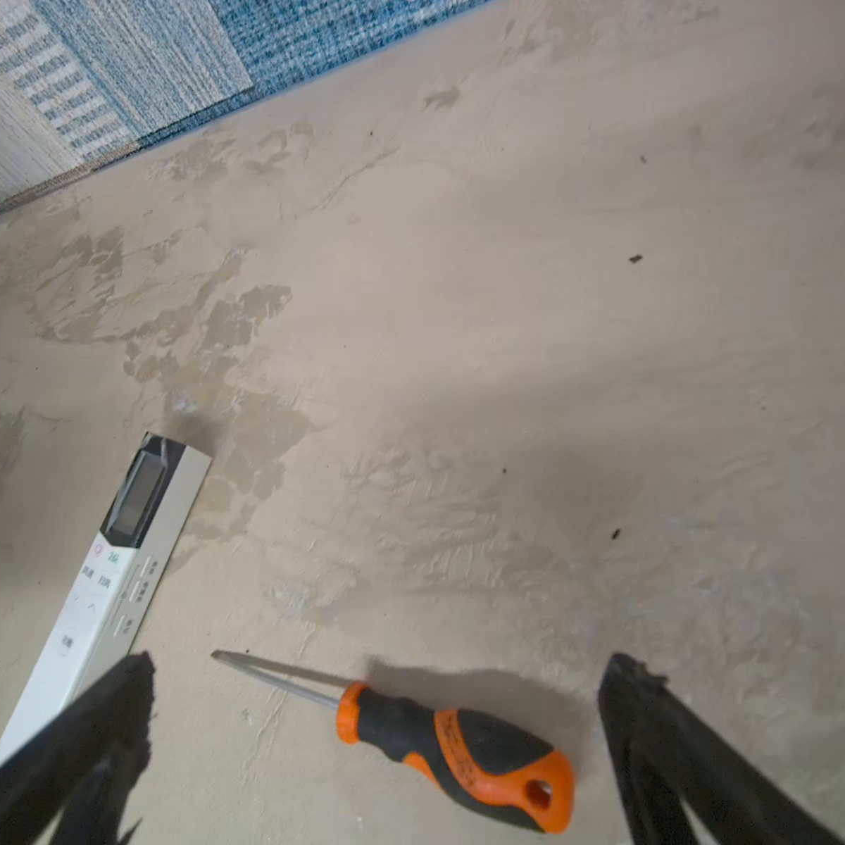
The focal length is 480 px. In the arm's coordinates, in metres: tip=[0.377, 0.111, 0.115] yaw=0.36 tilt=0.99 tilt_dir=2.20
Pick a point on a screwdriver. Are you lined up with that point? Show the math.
Screwdriver: at (489, 764)
Going straight down, the gripper lands at: (472, 681)
Offset right in the picture ≈ 0.008 m
Offset up in the picture ≈ -0.021 m
Picture right, in the arm's axes = (cos(yaw), sin(yaw)) = (cos(0.36), sin(0.36)) = (0.936, 0.352)
Picture up, in the arm's axes = (-sin(yaw), cos(yaw)) = (-0.352, 0.936)
Move = offset right × picture right + offset up × picture up = 0.008 × (0.936, 0.352) + (-0.021) × (-0.352, 0.936) = (0.015, -0.017) m
Target = tip + move = (0.377, 0.111) + (0.015, -0.017) = (0.392, 0.094) m
Length of the move = √(0.015² + (-0.017)²) = 0.023 m
Lined up (within 0.02 m)? 0.023 ≥ 0.02, so no
